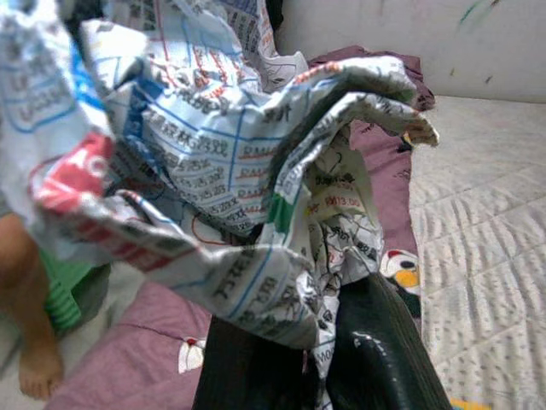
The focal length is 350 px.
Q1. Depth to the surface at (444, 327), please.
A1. I'd say 48.8 centimetres.

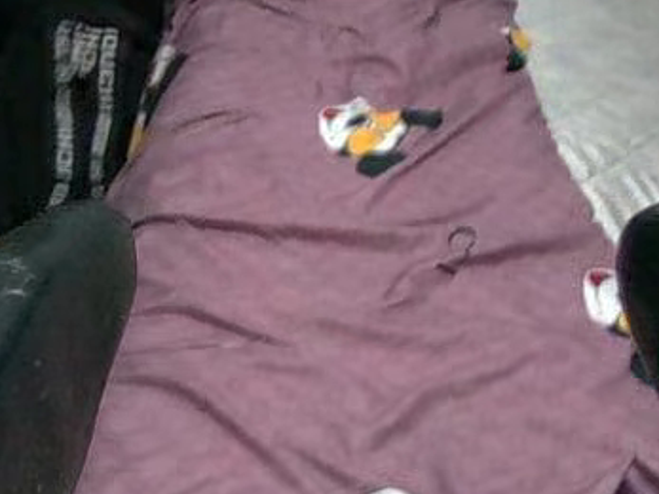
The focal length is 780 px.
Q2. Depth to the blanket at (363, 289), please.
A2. I'd say 58.0 centimetres.

